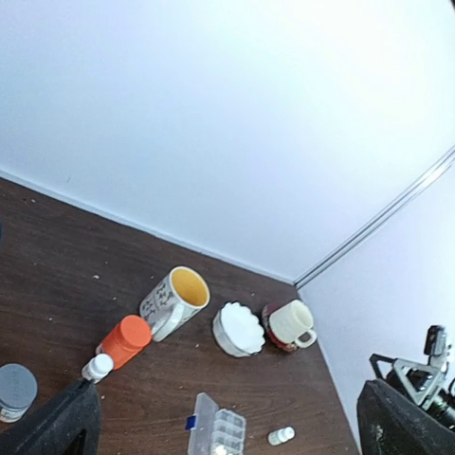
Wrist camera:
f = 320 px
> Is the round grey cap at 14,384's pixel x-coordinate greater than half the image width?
No
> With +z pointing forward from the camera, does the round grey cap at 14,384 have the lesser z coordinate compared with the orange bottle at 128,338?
Yes
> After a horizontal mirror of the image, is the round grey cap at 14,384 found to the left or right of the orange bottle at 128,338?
Right
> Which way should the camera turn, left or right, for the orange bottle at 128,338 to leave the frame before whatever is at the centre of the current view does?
Right
